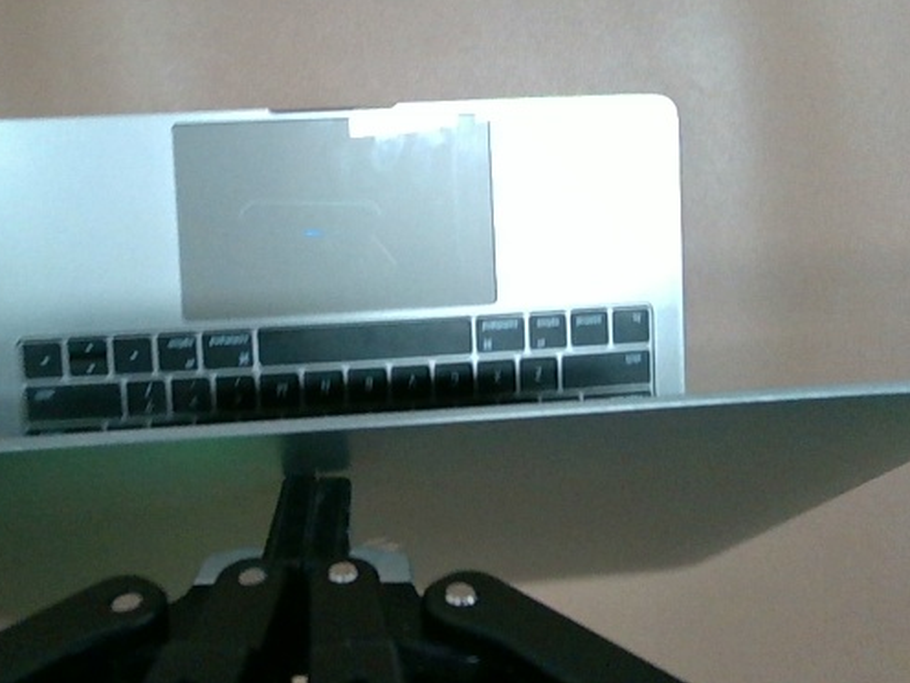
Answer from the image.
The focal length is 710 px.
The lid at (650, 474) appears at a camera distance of 8 in.
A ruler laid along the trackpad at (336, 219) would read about 5 in.
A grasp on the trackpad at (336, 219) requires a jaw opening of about 3 in.
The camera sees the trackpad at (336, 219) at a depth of 12 in.
